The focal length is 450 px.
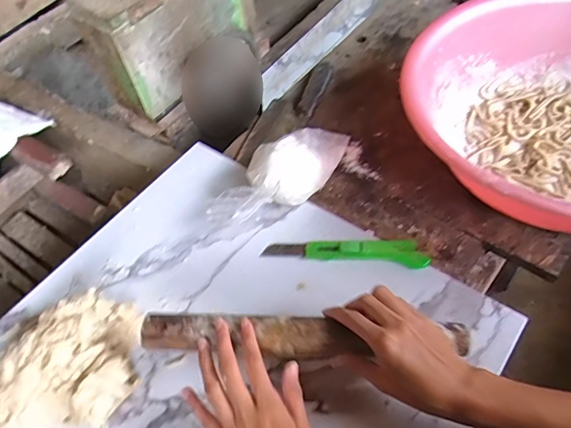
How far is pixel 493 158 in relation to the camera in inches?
23.50

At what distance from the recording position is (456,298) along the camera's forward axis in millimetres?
490

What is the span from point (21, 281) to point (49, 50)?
830 mm

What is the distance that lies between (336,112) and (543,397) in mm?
494

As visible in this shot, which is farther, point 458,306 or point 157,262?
point 157,262

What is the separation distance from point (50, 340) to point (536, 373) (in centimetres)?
159.6

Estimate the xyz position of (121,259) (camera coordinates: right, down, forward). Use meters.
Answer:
(-0.209, 0.057, 0.582)

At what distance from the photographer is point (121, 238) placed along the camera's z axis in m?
0.600

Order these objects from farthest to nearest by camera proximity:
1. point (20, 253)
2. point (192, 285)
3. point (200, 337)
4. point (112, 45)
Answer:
point (20, 253), point (112, 45), point (192, 285), point (200, 337)

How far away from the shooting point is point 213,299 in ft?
1.752

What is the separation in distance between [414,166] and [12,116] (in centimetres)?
91.8

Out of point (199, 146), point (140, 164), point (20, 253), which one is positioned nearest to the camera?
point (199, 146)

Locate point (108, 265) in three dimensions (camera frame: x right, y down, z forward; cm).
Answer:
(-22.4, 6.6, 58.0)

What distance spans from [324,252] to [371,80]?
1.113 ft

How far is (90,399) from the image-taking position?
16.94 inches

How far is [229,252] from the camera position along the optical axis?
0.566 meters

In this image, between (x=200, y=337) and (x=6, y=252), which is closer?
(x=200, y=337)

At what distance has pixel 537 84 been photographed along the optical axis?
2.201 ft

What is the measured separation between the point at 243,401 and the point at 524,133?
509 millimetres

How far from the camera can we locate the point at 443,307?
0.489 metres

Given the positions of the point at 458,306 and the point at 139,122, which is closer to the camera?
the point at 458,306

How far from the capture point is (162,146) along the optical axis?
1015 millimetres

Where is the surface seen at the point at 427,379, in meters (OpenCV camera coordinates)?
(0.116, 0.135, 0.369)
